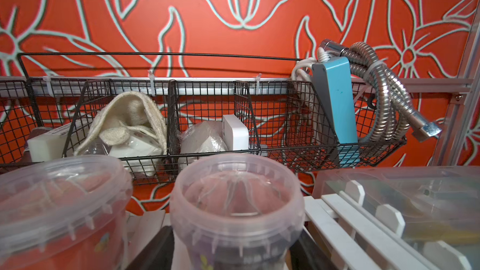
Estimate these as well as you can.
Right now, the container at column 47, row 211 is 8.1 cm from the gripper tips.
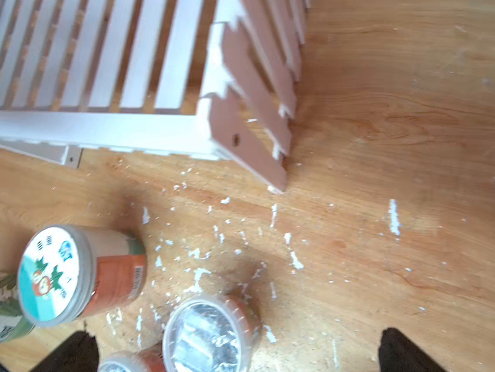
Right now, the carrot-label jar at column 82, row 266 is 20.7 cm from the gripper tips.
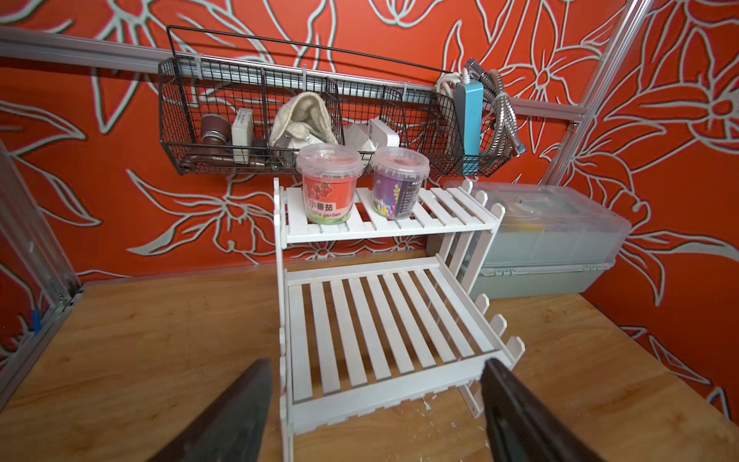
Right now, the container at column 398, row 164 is 23.3 cm from the gripper tips.
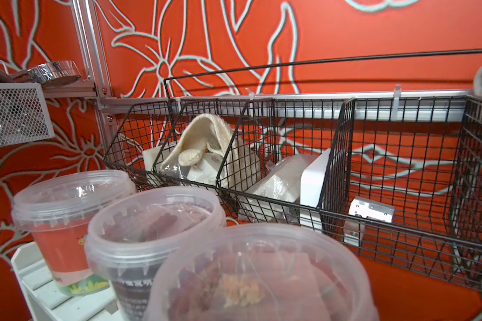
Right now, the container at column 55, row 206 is 14.3 cm from the gripper tips.
